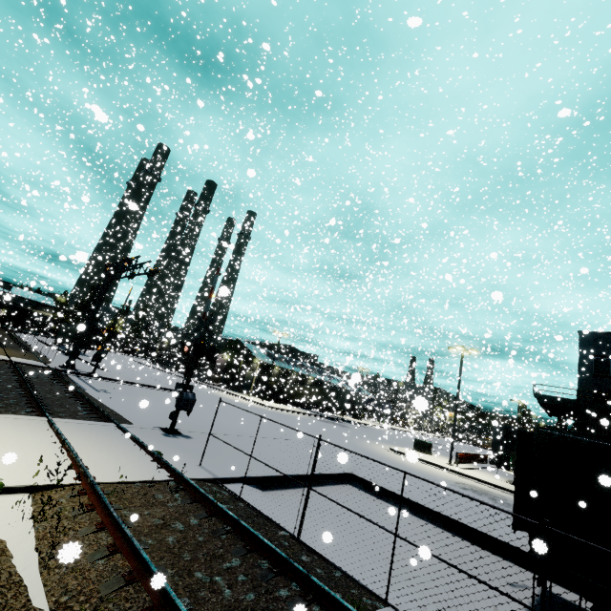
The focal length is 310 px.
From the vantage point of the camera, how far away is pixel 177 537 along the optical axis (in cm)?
538

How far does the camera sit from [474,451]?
59.9 m

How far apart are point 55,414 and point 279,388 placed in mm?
42770

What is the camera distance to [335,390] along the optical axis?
45.0 m

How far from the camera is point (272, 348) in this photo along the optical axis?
55781mm

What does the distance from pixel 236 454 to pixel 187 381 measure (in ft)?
12.1

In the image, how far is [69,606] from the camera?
3584 mm

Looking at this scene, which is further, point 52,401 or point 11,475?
point 52,401

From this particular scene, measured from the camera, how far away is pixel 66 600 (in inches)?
144

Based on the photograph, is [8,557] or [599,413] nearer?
[8,557]

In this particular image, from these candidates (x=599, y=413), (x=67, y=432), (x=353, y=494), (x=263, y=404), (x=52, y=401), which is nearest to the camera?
(x=67, y=432)

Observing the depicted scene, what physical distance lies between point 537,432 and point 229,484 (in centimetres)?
823

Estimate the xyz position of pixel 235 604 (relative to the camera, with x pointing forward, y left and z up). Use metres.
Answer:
(4.14, 0.95, -4.06)

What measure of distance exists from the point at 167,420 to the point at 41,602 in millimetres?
13107

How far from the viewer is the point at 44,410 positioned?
34.5ft

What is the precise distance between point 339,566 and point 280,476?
5.00 metres

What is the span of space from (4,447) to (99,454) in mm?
1960

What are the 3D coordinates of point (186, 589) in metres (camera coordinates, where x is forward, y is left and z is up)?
(4.18, 1.63, -3.89)

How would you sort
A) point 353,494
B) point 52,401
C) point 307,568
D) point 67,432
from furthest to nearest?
point 52,401 → point 353,494 → point 67,432 → point 307,568

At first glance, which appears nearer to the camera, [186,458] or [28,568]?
[28,568]

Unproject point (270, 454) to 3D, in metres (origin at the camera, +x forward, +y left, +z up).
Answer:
(13.00, 1.48, -6.36)

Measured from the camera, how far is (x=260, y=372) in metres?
53.7

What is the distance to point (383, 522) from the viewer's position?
391 inches
